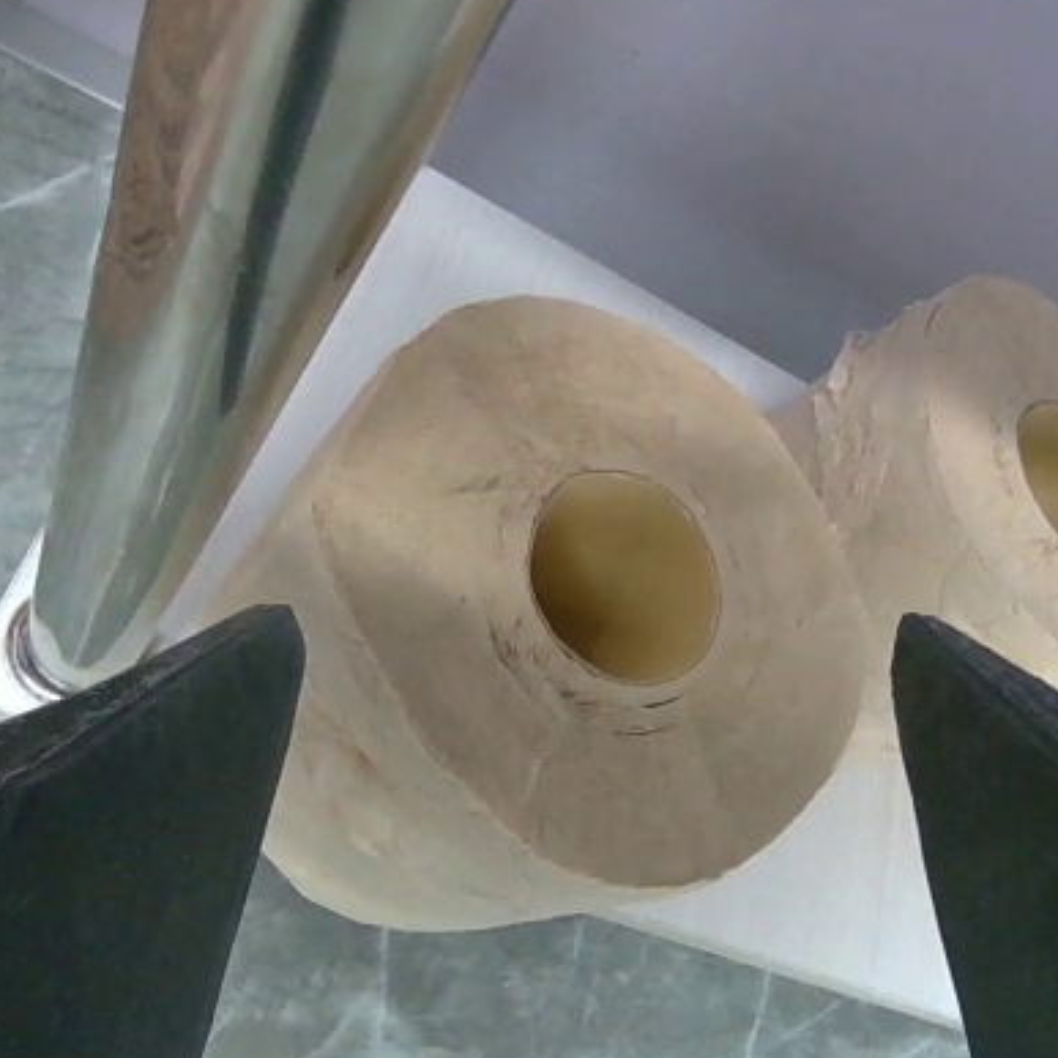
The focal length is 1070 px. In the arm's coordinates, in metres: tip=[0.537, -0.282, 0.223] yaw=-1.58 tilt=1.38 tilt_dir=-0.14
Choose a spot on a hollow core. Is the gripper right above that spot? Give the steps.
Hollow core: pixel (559, 643)
Spot straight below the gripper: (542, 704)
Gap right in the picture ≈ 0.002 m
Gap up in the picture ≈ 0.011 m
Picture right, in the arm's axes = (cos(yaw), sin(yaw)) = (cos(-1.58), sin(-1.58)) = (-0.009, -1.000)
Picture up, in the arm's axes = (-sin(yaw), cos(yaw)) = (1.000, -0.009)
Move = gap right · picture right + gap up · picture up = 0.002 · (-0.009, -1.000) + 0.011 · (1.000, -0.009) = (0.011, -0.002) m
New position = tip + move = (0.537, -0.282) + (0.011, -0.002) = (0.548, -0.284) m
Length of the move = √(0.011² + (-0.002)²) = 0.011 m
Lined up (within 0.02 m)? 0.011 < 0.02, so yes
